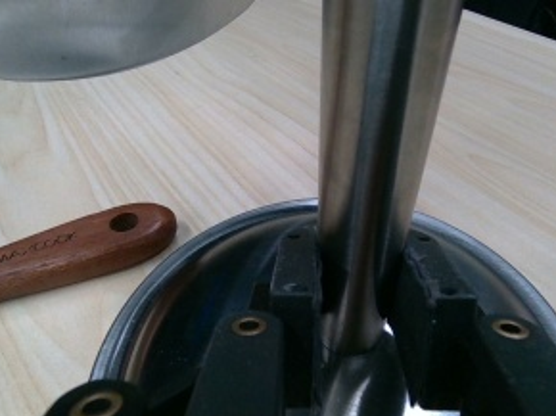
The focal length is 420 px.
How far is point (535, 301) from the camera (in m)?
0.140
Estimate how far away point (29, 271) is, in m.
0.137
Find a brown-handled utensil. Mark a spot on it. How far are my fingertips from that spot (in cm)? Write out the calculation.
Where the fingertips would meet: at (346, 254), depth: about 11.2 cm
Brown-handled utensil: at (92, 246), depth: about 14.3 cm
Ahead = object depth - fingertip depth = 14.3 - 11.2 = 3.1 cm
Right of the fingertips: about -8.5 cm
Down from the fingertips: about -0.1 cm
Total distance = sqrt(ahead^2 + right^2 + down^2) = sqrt(3.1^2 + (-8.5)^2 + (-0.1)^2) = 9.0 cm
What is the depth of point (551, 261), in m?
0.160
